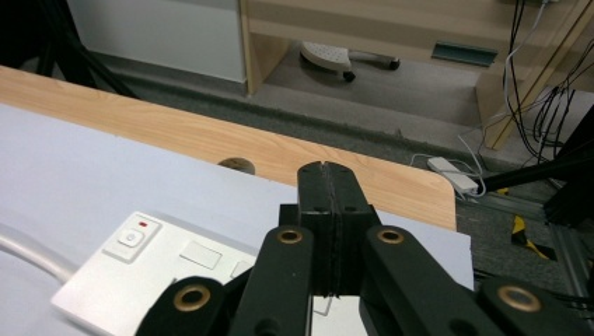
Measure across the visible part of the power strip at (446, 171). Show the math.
Actual size ≈ 22.2 cm
Edge pixels: (430, 159), (473, 192)
Apparent size = sqrt((473 - 430)^2 + (192 - 159)^2) = 54 px
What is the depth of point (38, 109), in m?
0.433
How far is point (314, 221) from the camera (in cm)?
7.9
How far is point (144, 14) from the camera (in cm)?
143.6
